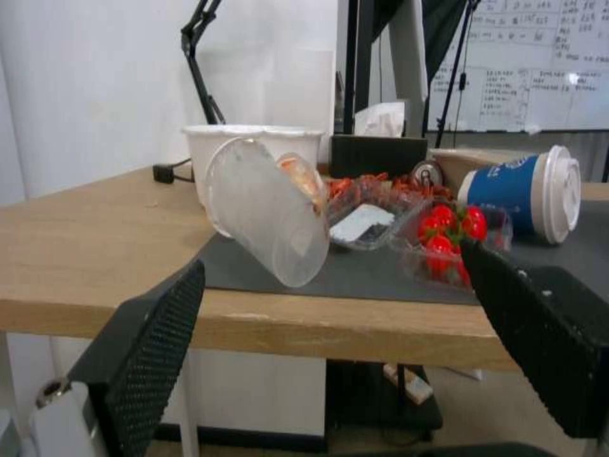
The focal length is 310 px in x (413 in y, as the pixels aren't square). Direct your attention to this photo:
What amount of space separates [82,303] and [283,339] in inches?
6.32

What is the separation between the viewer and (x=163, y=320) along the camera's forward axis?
8.6 cm

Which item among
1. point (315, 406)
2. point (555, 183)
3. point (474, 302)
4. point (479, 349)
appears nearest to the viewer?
point (479, 349)

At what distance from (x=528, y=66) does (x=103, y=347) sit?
118.92 inches

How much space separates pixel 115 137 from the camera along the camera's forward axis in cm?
86.3

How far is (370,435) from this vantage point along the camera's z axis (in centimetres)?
110.4

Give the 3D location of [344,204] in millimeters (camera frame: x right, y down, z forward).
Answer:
(56, -30, 420)

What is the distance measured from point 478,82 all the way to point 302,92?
7.170 ft

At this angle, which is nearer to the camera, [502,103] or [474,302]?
[474,302]

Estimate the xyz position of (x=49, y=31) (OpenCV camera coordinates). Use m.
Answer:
(-0.674, -0.406, 0.811)

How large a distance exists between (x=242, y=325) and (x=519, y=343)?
0.579 ft

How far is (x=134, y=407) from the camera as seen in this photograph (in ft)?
0.239

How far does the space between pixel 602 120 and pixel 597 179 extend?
521 mm

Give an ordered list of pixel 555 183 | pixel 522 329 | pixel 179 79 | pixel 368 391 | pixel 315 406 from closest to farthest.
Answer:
pixel 522 329
pixel 555 183
pixel 179 79
pixel 315 406
pixel 368 391

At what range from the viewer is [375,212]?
403 mm

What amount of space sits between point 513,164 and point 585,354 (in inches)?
15.37

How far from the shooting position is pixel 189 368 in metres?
1.000

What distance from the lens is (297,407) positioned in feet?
3.329

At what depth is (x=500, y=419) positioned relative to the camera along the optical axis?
1.178 metres

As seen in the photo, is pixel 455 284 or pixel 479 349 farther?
pixel 455 284

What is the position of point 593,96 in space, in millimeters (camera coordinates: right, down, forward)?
(2241, -803, 2352)

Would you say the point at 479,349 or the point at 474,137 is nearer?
the point at 479,349

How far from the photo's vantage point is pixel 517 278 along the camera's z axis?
8.9 centimetres
